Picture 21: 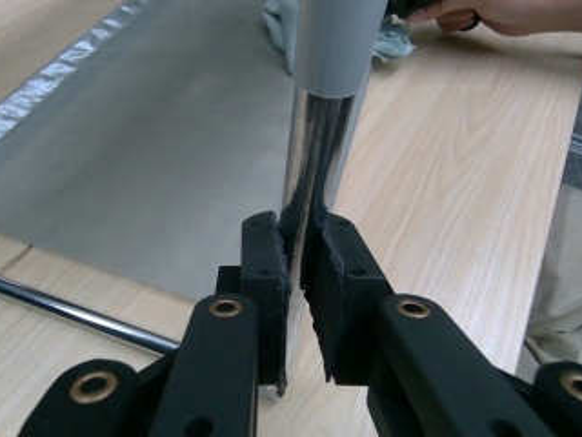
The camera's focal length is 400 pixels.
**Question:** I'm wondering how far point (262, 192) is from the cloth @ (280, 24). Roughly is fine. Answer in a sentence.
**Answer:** Point (262, 192) lies at a distance from the cloth @ (280, 24) of about 20 cm.

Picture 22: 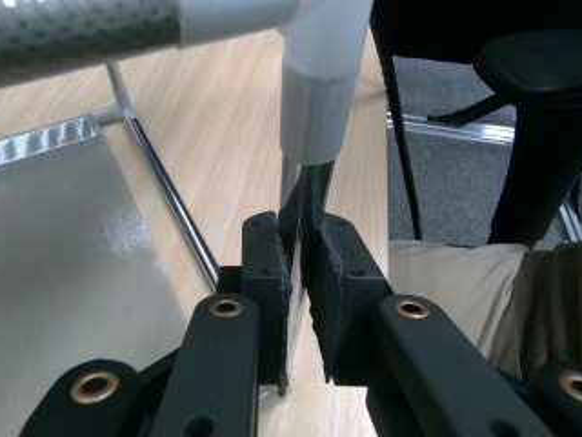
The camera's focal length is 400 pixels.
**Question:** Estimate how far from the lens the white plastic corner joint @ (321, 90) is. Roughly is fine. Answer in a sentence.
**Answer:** Along the camera's viewing axis, the white plastic corner joint @ (321, 90) is 7 cm out.

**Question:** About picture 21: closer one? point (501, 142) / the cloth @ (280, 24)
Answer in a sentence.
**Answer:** Of point (501, 142) and the cloth @ (280, 24), the shallower in depth is point (501, 142).

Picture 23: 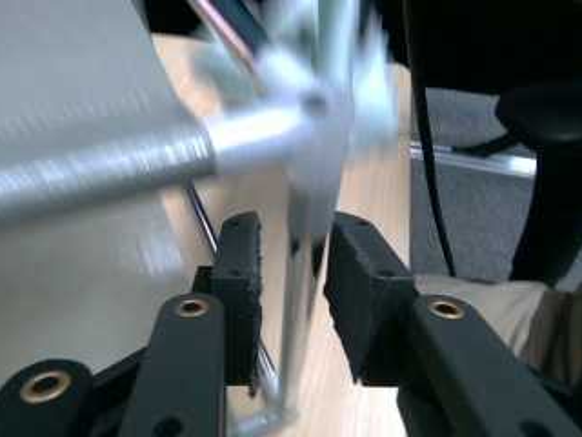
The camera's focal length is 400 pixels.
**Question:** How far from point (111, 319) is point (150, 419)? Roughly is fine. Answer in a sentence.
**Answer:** distance from point (150, 419) to point (111, 319) is roughly 24 cm

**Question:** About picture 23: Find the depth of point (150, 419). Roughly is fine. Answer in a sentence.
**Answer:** The depth of point (150, 419) is 5 cm.

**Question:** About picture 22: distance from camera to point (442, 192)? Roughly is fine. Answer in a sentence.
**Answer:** Measured from the camera, point (442, 192) is 120 cm away.

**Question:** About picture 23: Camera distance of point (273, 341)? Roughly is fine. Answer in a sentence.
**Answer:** The distance between the lens and point (273, 341) is 26 cm.

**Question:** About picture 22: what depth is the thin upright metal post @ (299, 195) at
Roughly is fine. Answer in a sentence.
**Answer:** The thin upright metal post @ (299, 195) sits 9 cm from the camera.

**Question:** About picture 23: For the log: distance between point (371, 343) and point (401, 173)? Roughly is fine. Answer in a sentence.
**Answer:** From point (371, 343) to point (401, 173) it is 31 cm.

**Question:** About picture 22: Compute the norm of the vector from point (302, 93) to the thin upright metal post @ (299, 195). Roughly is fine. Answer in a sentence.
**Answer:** The 3D distance between point (302, 93) and the thin upright metal post @ (299, 195) comes to 2 cm.

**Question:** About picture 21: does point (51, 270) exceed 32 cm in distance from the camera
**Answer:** no

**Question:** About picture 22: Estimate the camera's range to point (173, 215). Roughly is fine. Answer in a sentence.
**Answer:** The range from the camera to point (173, 215) is 27 cm.

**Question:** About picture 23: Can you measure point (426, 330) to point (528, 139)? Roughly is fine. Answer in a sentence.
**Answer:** The straight-line distance between point (426, 330) and point (528, 139) is 36 cm.

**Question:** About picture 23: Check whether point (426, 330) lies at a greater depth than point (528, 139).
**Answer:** no

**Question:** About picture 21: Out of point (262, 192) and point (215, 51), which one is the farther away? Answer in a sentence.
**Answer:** Of point (262, 192) and point (215, 51), the one with the larger depth is point (215, 51).

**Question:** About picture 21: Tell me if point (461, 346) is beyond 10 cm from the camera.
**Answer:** no

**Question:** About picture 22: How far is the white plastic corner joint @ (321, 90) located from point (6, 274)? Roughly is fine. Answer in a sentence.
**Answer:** The straight-line distance between the white plastic corner joint @ (321, 90) and point (6, 274) is 25 cm.

